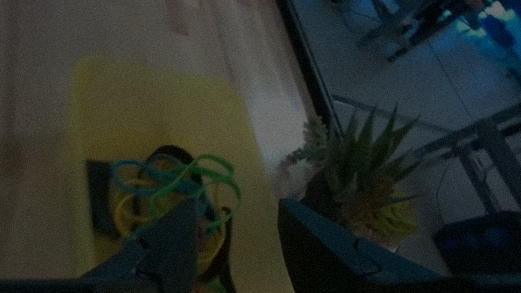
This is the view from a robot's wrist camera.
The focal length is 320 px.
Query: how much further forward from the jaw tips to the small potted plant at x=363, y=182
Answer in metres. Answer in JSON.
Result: {"result_m": 0.132}
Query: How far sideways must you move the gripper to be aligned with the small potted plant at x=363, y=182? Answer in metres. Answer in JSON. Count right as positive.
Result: {"right_m": 0.106}
